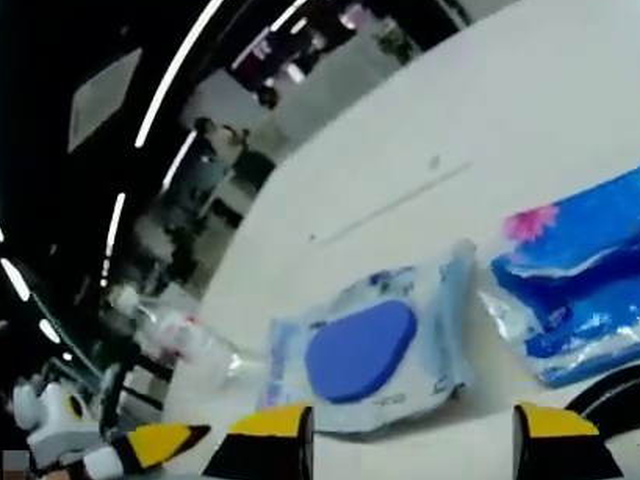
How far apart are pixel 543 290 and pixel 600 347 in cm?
4.0

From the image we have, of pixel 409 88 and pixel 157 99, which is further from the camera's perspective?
pixel 157 99

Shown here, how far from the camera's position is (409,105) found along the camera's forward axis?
51.9 centimetres

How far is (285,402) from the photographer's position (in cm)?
26.1

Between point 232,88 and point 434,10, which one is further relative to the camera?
point 232,88

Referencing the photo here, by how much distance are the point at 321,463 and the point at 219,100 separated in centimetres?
503.2

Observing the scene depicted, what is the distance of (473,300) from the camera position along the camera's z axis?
7.28 inches

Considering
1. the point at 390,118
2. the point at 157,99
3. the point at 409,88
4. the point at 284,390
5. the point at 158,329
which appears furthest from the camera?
the point at 157,99

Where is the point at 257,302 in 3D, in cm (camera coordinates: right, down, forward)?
(-9.6, 9.1, 48.5)

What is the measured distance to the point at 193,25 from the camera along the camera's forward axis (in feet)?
11.376

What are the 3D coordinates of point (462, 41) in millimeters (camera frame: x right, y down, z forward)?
(274, -435, 572)

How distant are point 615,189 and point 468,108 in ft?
0.836

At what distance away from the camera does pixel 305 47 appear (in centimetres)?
317.1

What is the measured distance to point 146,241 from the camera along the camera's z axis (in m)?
4.770

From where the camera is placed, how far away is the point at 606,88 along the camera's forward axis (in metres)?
0.184

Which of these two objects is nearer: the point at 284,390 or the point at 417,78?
the point at 284,390

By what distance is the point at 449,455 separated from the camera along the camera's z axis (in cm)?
13.4

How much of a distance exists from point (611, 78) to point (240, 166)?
361.9 cm

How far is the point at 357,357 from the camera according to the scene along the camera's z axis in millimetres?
219

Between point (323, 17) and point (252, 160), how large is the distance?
1645 millimetres

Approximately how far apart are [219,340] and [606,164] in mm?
448

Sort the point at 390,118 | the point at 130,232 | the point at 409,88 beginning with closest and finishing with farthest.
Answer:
the point at 390,118
the point at 409,88
the point at 130,232

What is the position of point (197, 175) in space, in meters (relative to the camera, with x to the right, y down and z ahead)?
(-1.827, -0.931, 4.603)
